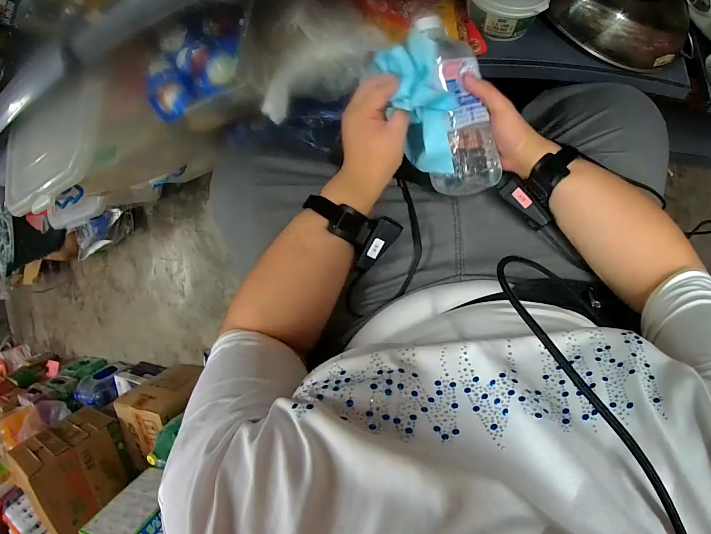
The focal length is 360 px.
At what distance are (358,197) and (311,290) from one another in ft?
0.396

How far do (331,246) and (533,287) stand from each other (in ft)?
0.776

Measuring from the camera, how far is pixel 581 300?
34.7 cm

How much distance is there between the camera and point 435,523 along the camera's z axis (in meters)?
0.149

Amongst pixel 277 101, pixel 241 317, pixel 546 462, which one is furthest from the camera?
pixel 277 101

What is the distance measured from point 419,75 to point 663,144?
0.382 m

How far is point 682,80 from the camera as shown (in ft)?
1.247

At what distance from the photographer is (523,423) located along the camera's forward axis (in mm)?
190

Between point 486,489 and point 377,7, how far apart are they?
0.599 metres

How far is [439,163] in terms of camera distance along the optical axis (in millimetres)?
387

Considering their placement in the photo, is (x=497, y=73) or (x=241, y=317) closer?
(x=241, y=317)

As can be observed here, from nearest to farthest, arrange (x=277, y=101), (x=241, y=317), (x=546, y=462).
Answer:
(x=546, y=462) → (x=241, y=317) → (x=277, y=101)

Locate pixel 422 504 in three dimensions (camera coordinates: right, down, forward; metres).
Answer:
(0.030, 0.125, 0.159)

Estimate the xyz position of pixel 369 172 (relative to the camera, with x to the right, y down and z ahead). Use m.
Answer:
(0.014, -0.107, 0.400)

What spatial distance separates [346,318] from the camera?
46.4 cm

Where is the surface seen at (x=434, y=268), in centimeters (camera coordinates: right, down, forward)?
(9.9, 0.1, 44.8)

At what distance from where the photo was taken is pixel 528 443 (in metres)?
0.176

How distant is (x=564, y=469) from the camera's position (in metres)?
0.152

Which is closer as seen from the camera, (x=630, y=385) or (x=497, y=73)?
(x=630, y=385)

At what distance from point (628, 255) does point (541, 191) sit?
12.9 centimetres

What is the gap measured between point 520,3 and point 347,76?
273mm

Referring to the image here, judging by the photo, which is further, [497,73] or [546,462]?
[497,73]

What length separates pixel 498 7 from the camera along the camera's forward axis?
358 mm
